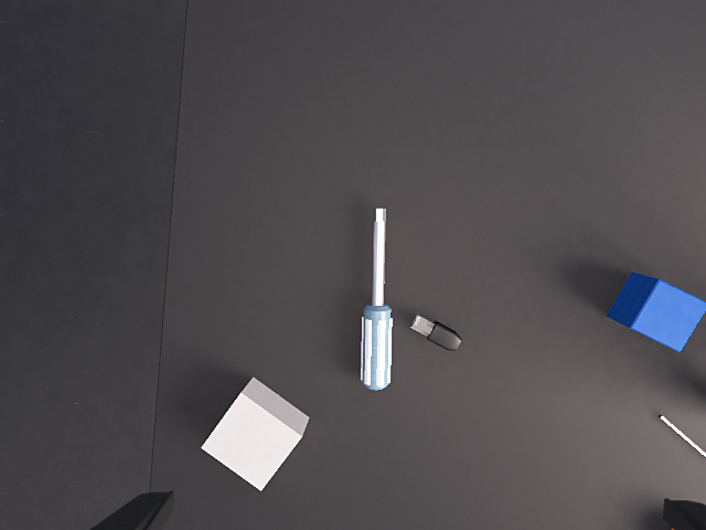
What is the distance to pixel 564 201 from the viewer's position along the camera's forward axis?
361 millimetres

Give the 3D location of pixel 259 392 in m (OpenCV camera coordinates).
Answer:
(-0.075, 0.103, 0.380)

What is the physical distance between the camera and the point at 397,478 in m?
0.397

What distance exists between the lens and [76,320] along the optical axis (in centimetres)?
123.2

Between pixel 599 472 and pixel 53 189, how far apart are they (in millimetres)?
1305

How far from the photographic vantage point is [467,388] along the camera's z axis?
384 mm

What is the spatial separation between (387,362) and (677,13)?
33.1 centimetres

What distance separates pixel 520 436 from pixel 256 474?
214 mm

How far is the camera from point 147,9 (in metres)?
1.124

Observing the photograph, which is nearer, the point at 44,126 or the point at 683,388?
the point at 683,388

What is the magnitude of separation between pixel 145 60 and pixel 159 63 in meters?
0.036

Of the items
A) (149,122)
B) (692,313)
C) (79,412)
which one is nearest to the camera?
(692,313)

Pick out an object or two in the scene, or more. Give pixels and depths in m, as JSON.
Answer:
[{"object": "block", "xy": [256, 434], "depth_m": 0.366}, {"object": "plug", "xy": [437, 332], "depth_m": 0.367}, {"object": "cube", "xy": [658, 310], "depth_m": 0.327}, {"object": "screwdriver", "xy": [376, 316], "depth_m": 0.359}]

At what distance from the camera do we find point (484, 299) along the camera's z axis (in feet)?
1.227

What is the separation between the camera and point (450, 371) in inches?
15.07

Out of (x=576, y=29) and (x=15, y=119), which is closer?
(x=576, y=29)

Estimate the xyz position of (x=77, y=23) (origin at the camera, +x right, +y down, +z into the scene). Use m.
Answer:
(-0.665, -0.582, 1.140)

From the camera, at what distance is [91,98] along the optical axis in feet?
3.804
